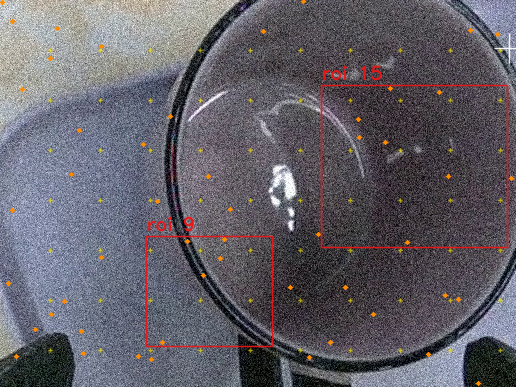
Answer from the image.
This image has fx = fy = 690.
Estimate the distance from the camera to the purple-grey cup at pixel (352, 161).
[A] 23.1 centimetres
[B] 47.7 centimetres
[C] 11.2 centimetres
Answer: A
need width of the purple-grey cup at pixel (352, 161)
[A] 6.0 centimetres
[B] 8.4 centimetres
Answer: B
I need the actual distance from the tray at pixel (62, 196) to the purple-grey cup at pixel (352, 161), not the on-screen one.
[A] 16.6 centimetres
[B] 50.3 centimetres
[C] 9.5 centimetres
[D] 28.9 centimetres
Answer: C
